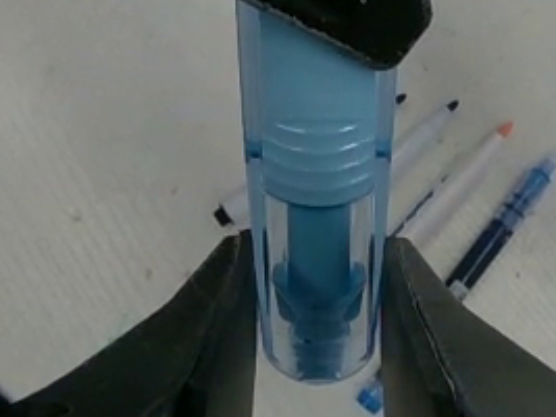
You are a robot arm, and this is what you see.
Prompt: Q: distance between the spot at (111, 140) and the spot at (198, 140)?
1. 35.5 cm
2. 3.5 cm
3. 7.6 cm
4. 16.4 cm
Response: 2. 3.5 cm

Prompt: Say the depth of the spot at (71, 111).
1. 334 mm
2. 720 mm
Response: 1. 334 mm

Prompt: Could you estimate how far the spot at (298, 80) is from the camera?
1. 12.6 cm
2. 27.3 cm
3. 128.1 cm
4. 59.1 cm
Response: 1. 12.6 cm

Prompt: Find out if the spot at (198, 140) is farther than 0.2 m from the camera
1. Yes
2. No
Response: 1. Yes

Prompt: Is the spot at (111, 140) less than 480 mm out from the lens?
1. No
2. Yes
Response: 2. Yes

